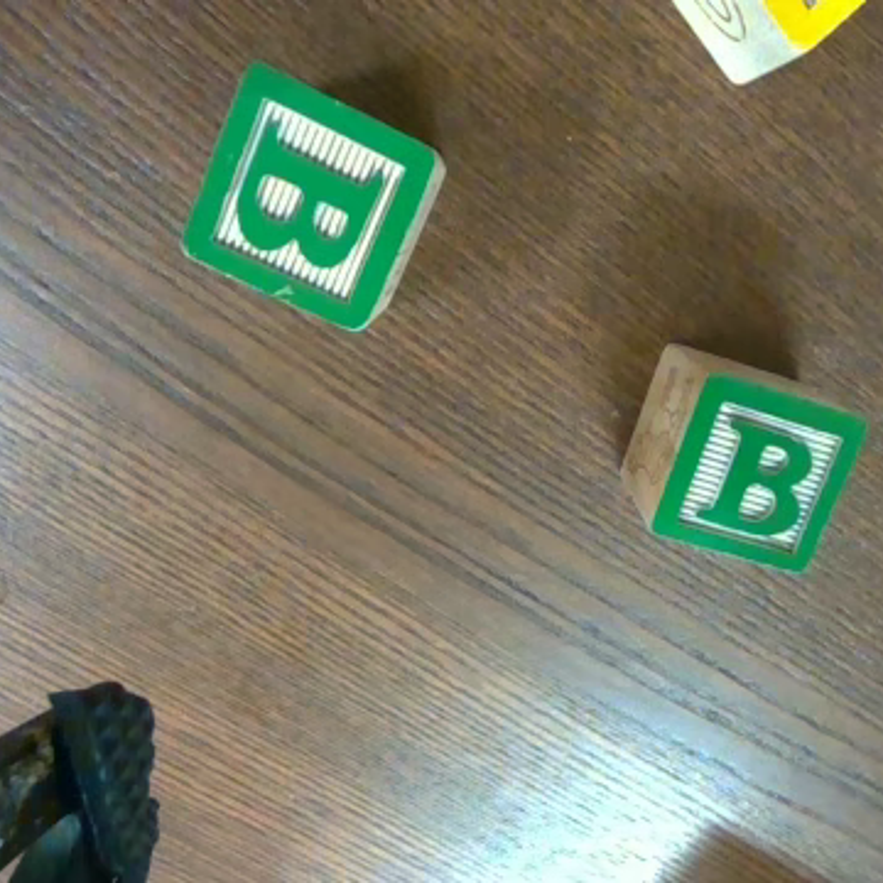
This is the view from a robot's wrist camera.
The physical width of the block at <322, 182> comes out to 0.03 meters.
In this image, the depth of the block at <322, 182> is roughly 0.12 meters.
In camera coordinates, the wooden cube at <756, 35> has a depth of 0.13 meters.
